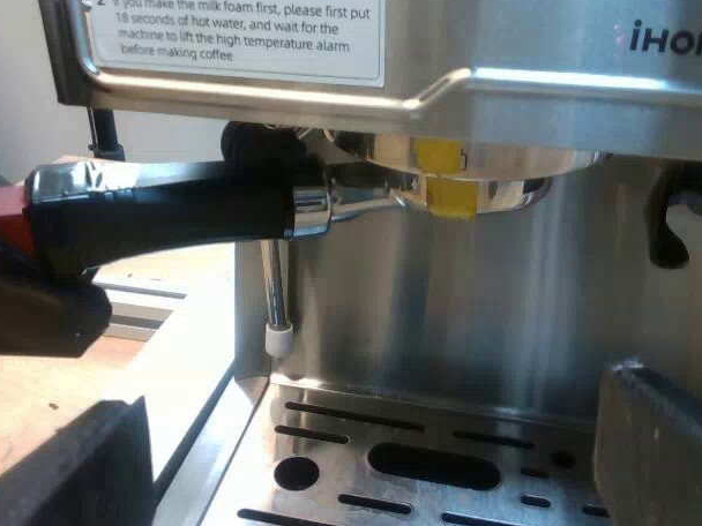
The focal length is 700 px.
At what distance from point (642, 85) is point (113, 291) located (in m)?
0.399

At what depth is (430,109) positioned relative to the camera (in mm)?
159

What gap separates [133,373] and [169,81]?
0.229 m

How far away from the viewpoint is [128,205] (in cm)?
19.5

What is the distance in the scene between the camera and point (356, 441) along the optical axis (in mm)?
315

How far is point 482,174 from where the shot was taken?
0.606ft

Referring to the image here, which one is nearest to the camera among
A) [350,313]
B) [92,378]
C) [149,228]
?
[149,228]

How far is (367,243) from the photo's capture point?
1.012 feet

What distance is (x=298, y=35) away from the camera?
158 millimetres

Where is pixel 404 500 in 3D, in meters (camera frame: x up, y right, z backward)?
(-0.096, 0.022, -0.286)

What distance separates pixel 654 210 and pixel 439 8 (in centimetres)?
11.5

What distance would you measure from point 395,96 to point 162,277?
41.8cm

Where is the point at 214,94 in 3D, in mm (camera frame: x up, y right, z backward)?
(40, -32, -168)

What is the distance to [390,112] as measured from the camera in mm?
161

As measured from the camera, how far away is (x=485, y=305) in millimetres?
310

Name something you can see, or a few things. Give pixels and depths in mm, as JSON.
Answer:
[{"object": "metal holder", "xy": [372, 196], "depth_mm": 221}, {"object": "drip tray", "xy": [424, 467], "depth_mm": 304}, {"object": "steam wand", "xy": [274, 283], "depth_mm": 317}]

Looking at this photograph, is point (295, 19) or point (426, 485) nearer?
point (295, 19)
